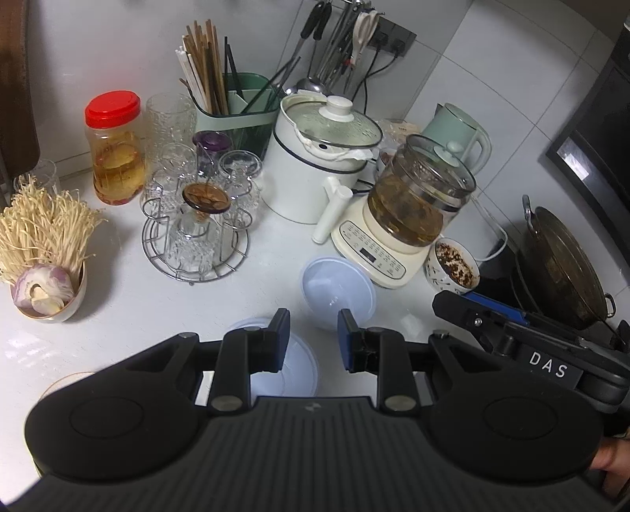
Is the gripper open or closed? The gripper is open, with a gap between its two fingers.
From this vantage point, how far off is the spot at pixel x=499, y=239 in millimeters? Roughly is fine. It's roughly 817 mm from the lens.
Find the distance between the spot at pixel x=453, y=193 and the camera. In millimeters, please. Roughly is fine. 424 mm.
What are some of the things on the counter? Red-lidded jar, glasses on a rack, white pot, glass kettle, bowls, utensil holder
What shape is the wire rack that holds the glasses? Round
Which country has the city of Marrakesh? Morocco
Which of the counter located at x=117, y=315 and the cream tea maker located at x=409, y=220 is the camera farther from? The cream tea maker is the farther one.
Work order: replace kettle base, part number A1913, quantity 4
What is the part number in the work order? The part number is A1913.
